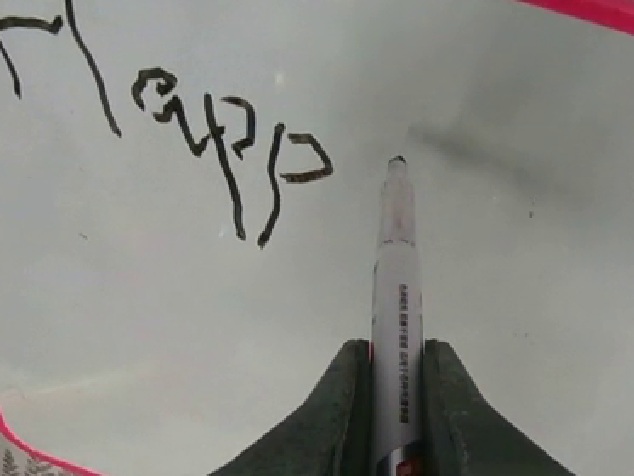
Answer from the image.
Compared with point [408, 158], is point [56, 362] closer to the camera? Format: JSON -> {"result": false}
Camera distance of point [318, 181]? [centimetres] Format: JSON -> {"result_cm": 20.5}
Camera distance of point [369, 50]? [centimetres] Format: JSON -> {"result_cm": 17.4}
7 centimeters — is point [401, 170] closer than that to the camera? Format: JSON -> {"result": false}
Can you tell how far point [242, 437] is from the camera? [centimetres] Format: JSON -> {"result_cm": 31.1}
